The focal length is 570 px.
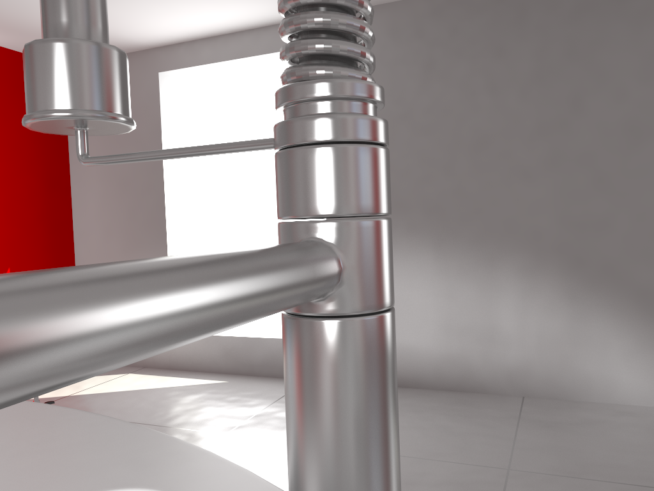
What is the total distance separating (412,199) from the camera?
3792mm

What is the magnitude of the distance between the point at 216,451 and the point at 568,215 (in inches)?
95.8

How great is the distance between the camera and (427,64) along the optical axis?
146 inches

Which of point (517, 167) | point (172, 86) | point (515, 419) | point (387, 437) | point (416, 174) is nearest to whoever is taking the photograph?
point (387, 437)

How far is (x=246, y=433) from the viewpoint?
3.14m

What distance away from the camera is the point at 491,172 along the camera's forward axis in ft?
11.8

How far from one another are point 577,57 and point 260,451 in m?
2.87

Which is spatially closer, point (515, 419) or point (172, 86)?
point (515, 419)

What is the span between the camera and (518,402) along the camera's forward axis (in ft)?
11.4

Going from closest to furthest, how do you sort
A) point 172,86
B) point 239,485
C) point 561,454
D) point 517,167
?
point 239,485, point 561,454, point 517,167, point 172,86

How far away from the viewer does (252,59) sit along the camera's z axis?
4.26 meters

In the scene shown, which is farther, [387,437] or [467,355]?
[467,355]

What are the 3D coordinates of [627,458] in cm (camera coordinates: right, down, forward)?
(139, 99, 263)

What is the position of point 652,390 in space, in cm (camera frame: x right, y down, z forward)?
(190, 85, 331)

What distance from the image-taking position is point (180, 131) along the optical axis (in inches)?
188

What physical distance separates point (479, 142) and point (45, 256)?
3554 millimetres

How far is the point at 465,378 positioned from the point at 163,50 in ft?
11.1

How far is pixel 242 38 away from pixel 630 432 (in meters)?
3.58

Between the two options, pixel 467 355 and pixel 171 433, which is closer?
pixel 171 433

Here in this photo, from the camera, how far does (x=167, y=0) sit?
11.8 ft

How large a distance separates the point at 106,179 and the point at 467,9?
3.15 metres

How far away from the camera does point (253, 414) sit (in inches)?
136

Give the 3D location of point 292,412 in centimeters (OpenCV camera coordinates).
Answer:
(-1, 6, 20)
